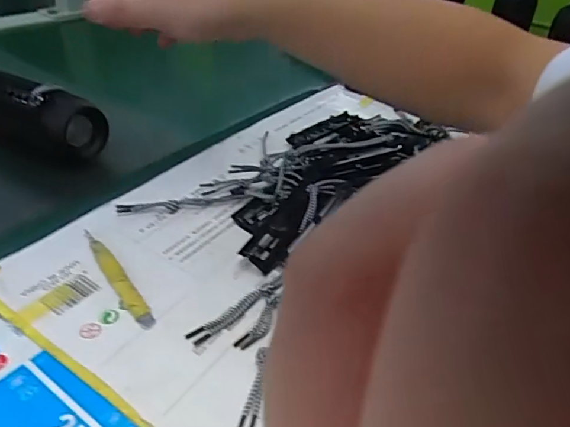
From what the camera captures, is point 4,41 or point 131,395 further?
point 4,41

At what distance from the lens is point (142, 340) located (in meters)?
0.326

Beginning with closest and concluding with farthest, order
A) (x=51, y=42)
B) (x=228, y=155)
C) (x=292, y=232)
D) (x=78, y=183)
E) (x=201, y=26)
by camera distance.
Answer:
(x=201, y=26)
(x=292, y=232)
(x=78, y=183)
(x=228, y=155)
(x=51, y=42)

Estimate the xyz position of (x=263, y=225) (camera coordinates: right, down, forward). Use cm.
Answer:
(-1.9, 1.1, 41.8)

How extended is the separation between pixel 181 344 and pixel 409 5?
11.45 inches

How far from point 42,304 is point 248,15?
0.835ft

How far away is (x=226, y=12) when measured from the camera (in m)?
0.343

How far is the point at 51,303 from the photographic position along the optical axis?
1.132 ft

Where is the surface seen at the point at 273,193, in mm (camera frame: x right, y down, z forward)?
(-11, -19, 447)

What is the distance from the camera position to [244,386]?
0.305 meters

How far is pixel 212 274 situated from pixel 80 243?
0.109 m

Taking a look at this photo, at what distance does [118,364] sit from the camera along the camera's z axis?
31.1 centimetres

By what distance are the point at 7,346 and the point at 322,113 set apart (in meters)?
0.440

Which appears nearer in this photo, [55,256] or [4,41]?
[55,256]

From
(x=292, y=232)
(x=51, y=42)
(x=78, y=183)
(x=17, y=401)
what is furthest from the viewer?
(x=51, y=42)

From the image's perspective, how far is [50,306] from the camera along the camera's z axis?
343 millimetres

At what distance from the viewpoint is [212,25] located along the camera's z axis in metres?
0.350

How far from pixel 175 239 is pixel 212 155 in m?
0.131

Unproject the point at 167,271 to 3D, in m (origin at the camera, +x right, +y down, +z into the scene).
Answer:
(-0.093, 0.046, 0.379)

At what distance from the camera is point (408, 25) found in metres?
0.365

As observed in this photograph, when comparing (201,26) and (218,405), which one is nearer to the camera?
(218,405)

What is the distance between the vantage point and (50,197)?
452 millimetres

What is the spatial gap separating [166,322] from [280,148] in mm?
258
